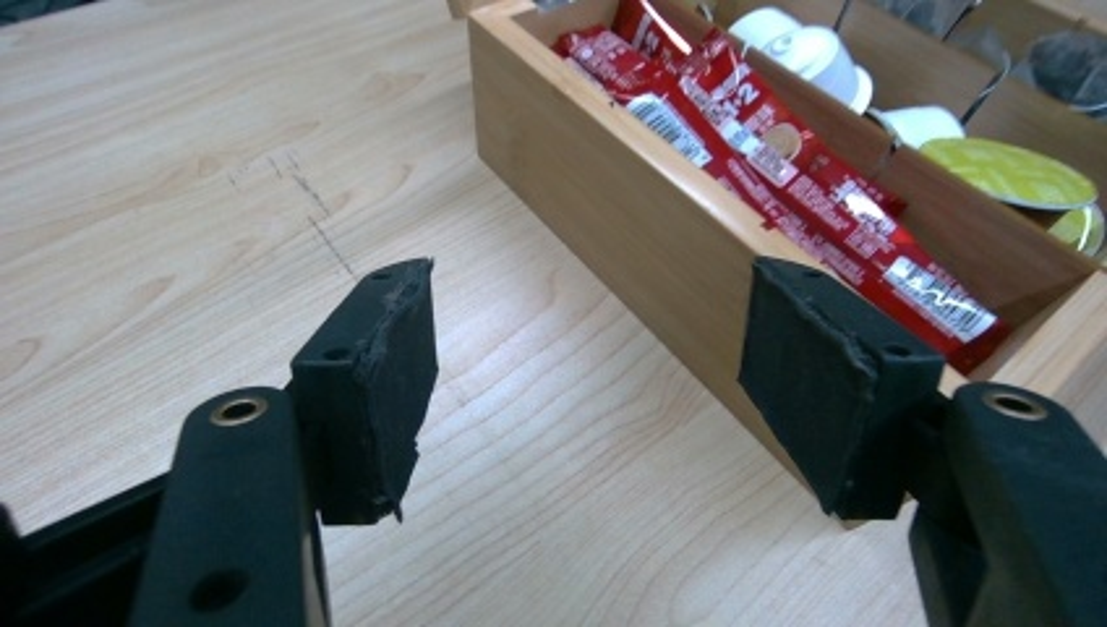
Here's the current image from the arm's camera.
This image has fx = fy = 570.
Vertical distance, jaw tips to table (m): 0.102
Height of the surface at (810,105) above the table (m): 0.069
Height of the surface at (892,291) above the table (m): 0.052
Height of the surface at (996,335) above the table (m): 0.050
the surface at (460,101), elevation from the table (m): 0.000
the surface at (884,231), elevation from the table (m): 0.056
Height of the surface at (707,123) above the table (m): 0.070
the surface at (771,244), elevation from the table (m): 0.074
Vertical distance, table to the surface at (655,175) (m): 0.070
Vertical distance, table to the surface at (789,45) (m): 0.073
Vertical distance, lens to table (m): 0.196
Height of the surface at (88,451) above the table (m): 0.000
